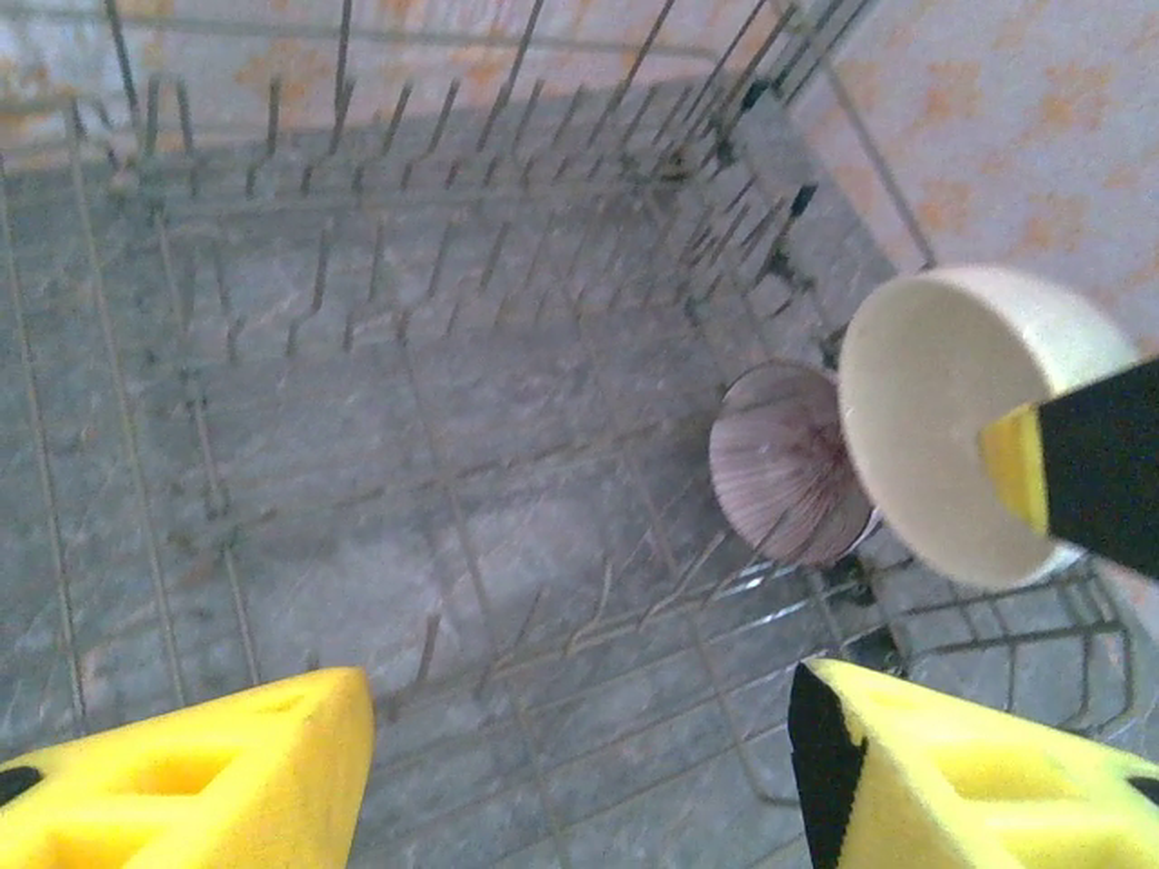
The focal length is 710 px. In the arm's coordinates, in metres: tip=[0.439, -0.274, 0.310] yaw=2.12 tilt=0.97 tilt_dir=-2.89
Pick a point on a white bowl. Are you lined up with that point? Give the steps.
White bowl: at (948, 348)
Going straight down, the gripper lands at: (347, 762)
Gap right in the picture ≈ 0.171 m
Gap up in the picture ≈ 0.133 m
Picture right, in the arm's axes = (cos(yaw), sin(yaw)) = (cos(2.12), sin(2.12)) = (-0.522, 0.853)
Picture up, in the arm's axes = (-sin(yaw), cos(yaw)) = (-0.853, -0.522)
Move = gap right * picture right + gap up * picture up = 0.171 * (-0.522, 0.853) + 0.133 * (-0.853, -0.522) = (-0.203, 0.076) m
Goal = tip + move = (0.439, -0.274) + (-0.203, 0.076) = (0.236, -0.198) m
Distance to move = sqrt((-0.203)^2 + 0.076^2) = 0.217 m
Lined up (within 0.02 m)? 0.217 >= 0.02, so no
